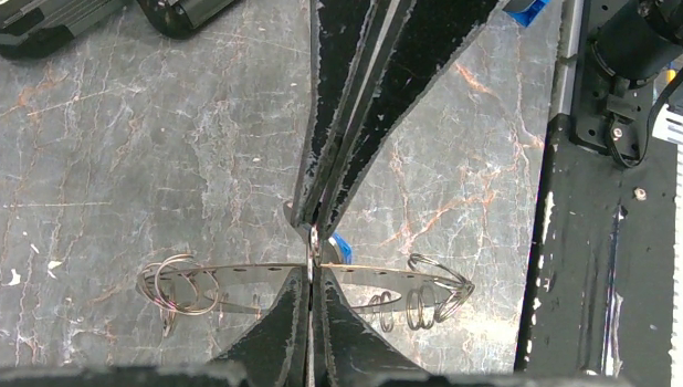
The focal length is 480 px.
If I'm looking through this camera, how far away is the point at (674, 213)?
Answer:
It's 41.2 cm away.
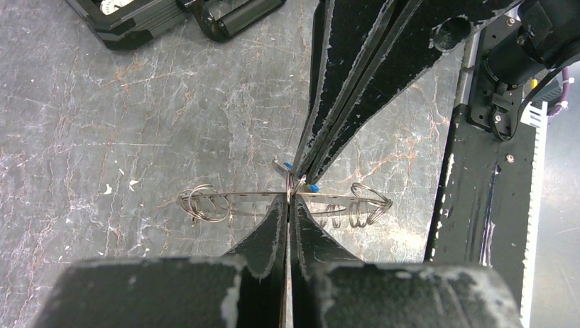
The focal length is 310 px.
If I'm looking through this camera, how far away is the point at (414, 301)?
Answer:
It's 3.1 cm away.
